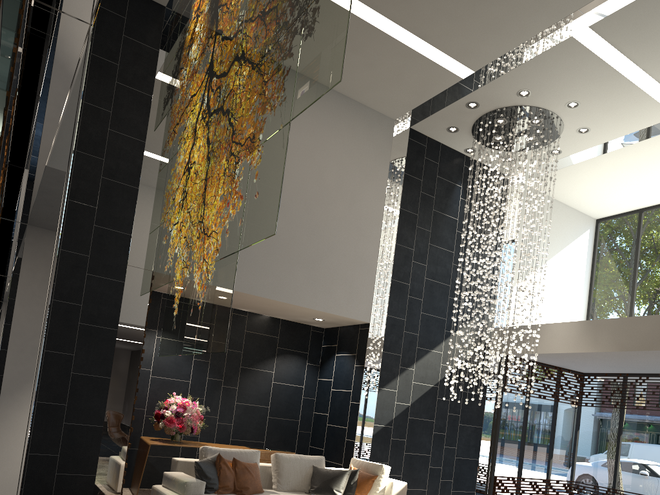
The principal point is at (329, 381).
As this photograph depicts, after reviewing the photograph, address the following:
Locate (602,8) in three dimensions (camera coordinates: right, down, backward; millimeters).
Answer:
(2845, -3888, -5793)

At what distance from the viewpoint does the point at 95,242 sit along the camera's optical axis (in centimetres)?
625

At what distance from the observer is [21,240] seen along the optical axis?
6.82ft

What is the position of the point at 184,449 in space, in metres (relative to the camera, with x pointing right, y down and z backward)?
(-2.13, 1.00, -8.14)

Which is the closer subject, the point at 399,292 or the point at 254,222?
the point at 254,222

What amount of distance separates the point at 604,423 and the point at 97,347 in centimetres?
897

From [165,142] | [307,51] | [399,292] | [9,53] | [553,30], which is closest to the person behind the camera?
[9,53]

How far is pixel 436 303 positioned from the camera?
8973 mm

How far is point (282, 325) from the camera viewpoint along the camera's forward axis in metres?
8.95

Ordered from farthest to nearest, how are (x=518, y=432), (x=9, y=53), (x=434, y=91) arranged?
(x=518, y=432) → (x=434, y=91) → (x=9, y=53)

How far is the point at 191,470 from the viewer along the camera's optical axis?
6.09 meters

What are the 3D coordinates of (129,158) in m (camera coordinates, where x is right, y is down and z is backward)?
(-2.31, -2.58, -6.42)

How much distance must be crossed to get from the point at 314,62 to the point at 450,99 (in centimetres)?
599

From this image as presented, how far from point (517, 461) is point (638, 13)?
682 cm

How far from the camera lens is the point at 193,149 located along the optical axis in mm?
4133

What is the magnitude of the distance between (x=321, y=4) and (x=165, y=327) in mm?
2353

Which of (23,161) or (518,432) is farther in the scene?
(518,432)

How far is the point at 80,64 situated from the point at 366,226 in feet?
20.7

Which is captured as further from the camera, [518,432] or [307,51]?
[518,432]

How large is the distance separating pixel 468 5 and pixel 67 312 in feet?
18.0

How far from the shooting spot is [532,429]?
405 inches

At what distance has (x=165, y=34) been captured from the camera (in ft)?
21.7

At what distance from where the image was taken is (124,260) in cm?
642
